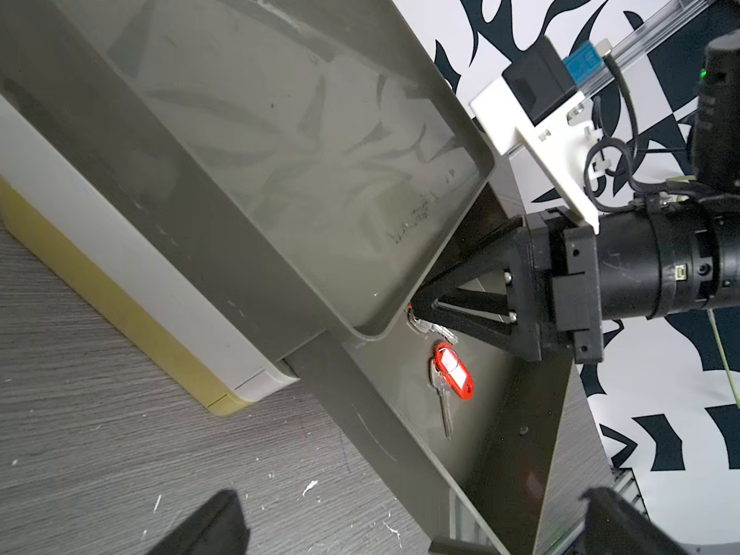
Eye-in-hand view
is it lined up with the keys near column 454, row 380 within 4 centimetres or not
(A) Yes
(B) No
(B)
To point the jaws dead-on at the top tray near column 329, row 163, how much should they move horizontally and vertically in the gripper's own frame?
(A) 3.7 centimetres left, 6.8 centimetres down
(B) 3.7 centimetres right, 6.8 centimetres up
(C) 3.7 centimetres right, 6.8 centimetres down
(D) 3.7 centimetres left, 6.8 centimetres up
(D)
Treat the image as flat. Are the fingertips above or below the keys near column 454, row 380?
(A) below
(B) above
(A)
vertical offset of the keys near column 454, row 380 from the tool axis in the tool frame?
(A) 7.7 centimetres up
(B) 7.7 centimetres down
(B)
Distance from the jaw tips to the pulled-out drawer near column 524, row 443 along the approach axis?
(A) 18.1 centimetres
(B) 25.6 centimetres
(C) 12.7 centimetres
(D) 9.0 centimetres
(C)
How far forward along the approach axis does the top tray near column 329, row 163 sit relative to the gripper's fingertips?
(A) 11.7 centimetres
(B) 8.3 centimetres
(A)
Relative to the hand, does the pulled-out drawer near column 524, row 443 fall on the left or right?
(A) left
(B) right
(B)
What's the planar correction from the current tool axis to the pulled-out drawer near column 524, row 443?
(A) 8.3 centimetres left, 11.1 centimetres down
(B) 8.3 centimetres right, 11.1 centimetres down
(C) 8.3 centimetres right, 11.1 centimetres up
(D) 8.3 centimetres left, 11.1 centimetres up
(B)
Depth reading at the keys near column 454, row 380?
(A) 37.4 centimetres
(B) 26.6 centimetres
(B)
